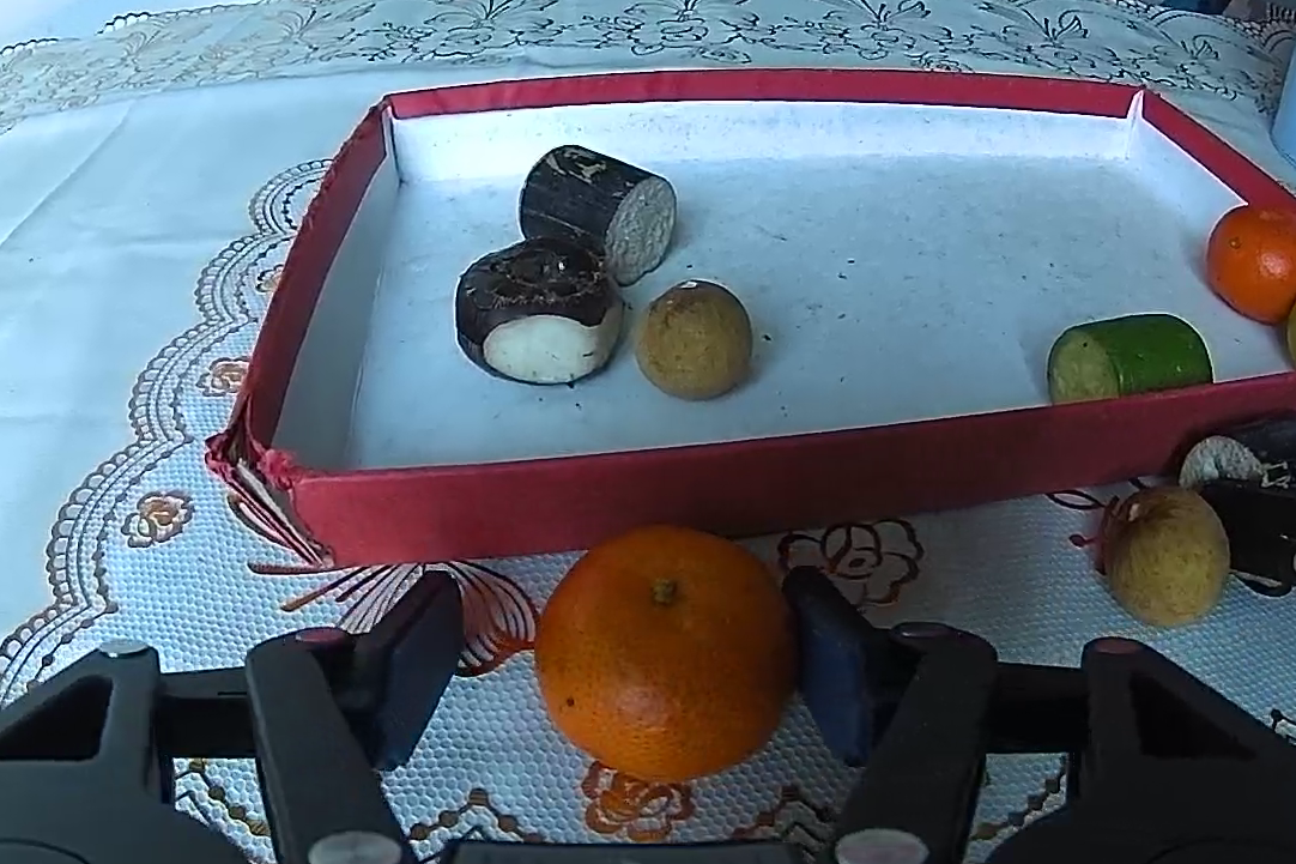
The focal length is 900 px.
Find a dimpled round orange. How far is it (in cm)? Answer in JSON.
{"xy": [664, 652], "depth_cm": 12.3}
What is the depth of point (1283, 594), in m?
0.162
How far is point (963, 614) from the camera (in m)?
0.167
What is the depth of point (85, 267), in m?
0.280
